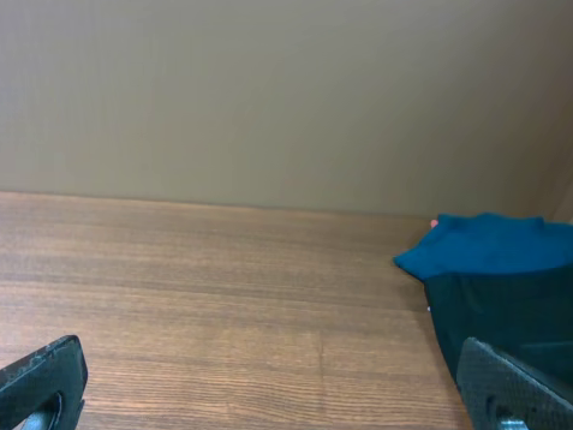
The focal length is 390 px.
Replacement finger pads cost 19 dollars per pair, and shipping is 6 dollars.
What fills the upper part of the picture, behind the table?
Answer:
a plain beige wall or panel
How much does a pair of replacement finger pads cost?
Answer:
19 dollars
Measure the beige wall seen at (260, 96) to the surface at (117, 159), straight line. A rough figure will do.
Answer:
around 24 centimetres
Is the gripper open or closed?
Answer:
The gripper is open.
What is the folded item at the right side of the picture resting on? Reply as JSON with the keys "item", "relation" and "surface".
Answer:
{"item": "folded cloth", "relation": "on", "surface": "wooden tabletop"}
What is the distance between the camera and the beige wall seen at (260, 96)? A rough figure will do.
Answer:
around 54 centimetres
